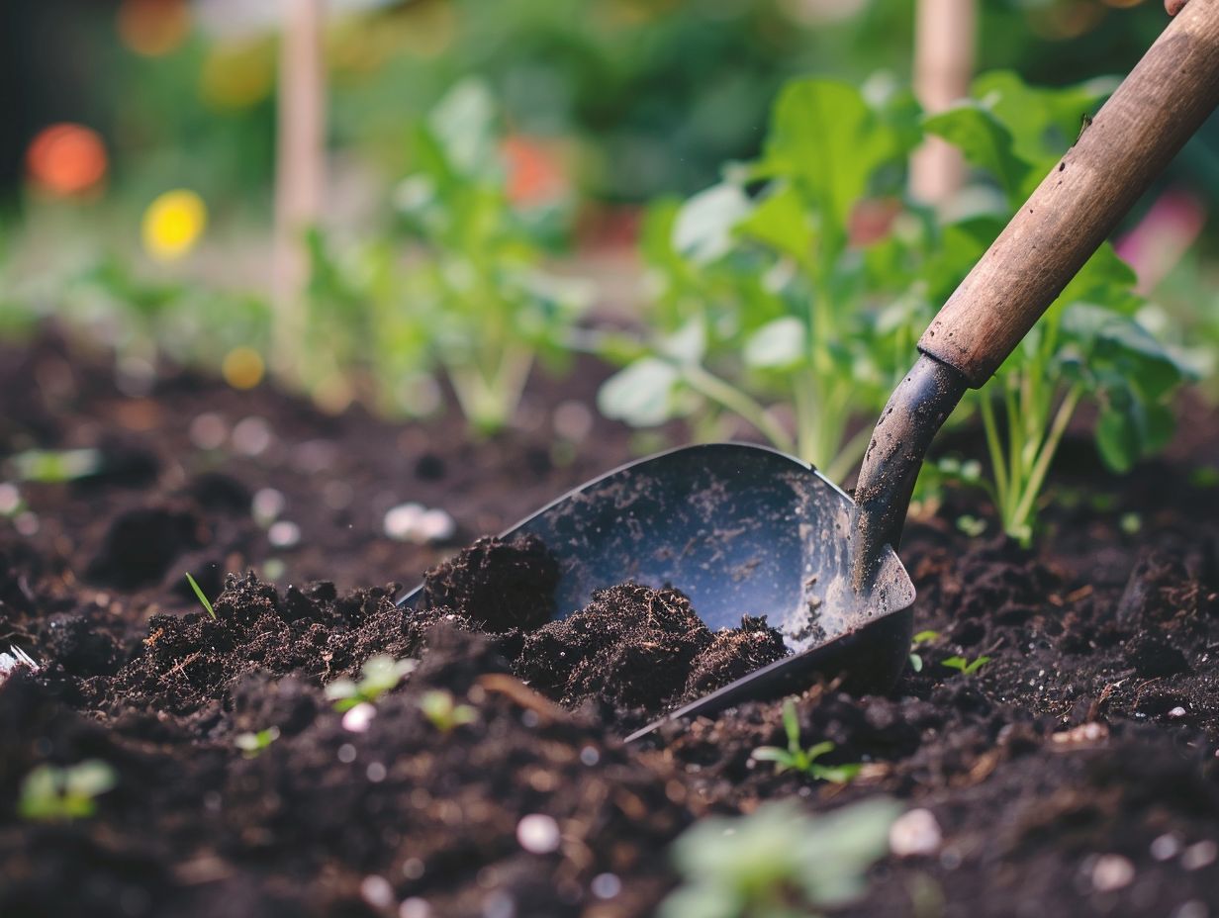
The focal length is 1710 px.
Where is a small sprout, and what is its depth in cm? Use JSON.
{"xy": [803, 755], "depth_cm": 59.4}
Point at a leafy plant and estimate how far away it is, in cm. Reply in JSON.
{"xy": [1071, 324], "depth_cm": 76.0}
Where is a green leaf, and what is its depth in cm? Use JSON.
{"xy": [828, 145], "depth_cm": 82.4}
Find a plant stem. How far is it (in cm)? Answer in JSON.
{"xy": [1045, 457], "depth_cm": 79.1}
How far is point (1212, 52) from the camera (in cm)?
61.5
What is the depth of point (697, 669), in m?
0.646
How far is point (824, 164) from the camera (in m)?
0.833
